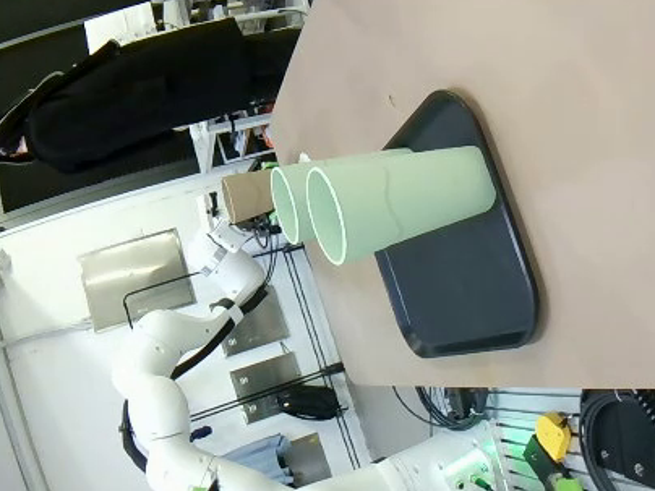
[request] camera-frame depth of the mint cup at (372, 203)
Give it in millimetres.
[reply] 472 millimetres
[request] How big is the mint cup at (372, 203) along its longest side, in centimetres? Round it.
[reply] 17 centimetres
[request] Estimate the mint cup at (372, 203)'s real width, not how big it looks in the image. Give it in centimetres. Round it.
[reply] 7 centimetres
